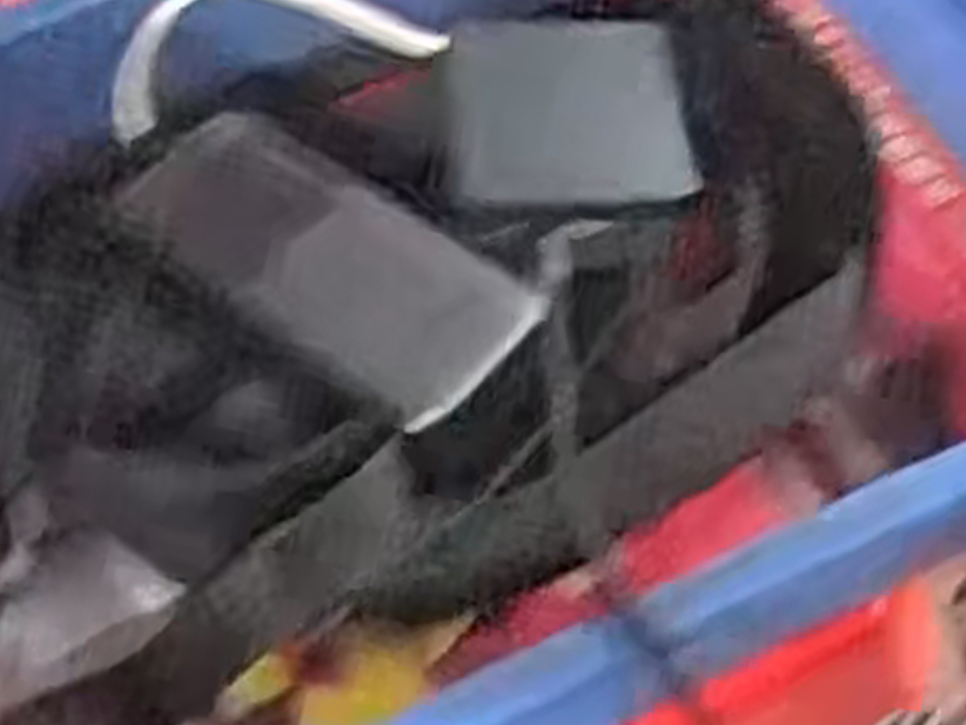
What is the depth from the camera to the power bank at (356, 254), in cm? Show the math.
Edge pixels: (157, 150), (493, 374)
Physical span across the line of sight: about 11.9 cm
Apparent span = sqrt((493 - 157)^2 + (374 - 150)^2) = 404 px
Focal length: about 1630 px
Depth = focal length * physical span / apparent span = 1630 * 11.9 / 404 = 48.0 cm
